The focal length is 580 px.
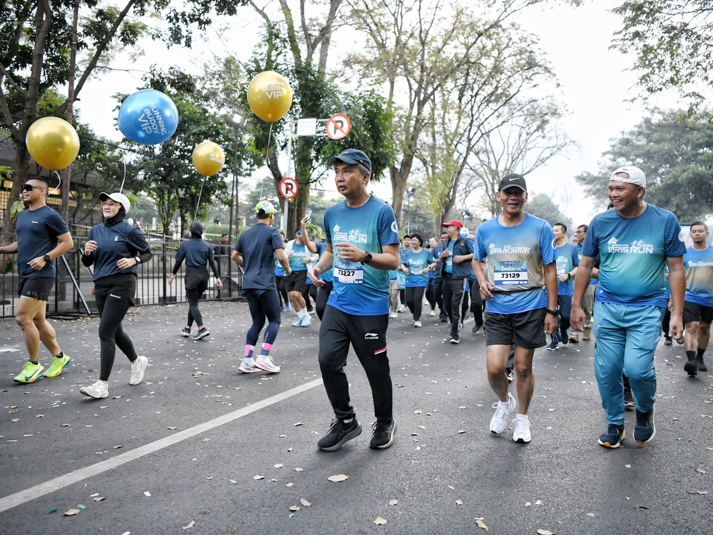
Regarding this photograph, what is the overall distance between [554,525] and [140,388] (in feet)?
14.2

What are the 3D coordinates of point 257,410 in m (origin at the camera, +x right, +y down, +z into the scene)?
(-0.88, 1.27, 5.13)

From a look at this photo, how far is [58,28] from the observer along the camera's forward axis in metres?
16.1

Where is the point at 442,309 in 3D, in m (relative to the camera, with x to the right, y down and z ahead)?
(1.99, 0.98, 13.36)

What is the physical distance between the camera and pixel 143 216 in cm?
7292

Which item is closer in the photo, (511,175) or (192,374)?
(511,175)

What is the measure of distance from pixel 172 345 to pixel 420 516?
6499 millimetres

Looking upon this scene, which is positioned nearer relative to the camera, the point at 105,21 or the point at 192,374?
the point at 192,374

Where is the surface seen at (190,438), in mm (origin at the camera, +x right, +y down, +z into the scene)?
(-1234, 1269, 4305)

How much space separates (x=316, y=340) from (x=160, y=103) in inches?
195

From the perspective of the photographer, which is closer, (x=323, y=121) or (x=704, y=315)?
(x=704, y=315)

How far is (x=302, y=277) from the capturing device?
1146 cm

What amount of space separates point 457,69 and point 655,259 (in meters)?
23.0

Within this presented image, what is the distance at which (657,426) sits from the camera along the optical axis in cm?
491

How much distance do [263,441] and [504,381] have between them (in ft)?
6.22

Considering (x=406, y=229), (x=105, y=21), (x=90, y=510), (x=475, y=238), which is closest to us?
(x=90, y=510)

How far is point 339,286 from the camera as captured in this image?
162 inches

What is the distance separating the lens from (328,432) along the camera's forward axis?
13.7 feet

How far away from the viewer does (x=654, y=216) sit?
4.24 metres

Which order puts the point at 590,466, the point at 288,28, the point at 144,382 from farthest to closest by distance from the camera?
1. the point at 288,28
2. the point at 144,382
3. the point at 590,466

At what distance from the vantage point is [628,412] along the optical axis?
17.9 feet

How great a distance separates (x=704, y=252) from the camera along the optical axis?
7.65m

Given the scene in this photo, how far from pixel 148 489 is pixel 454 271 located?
7814 mm
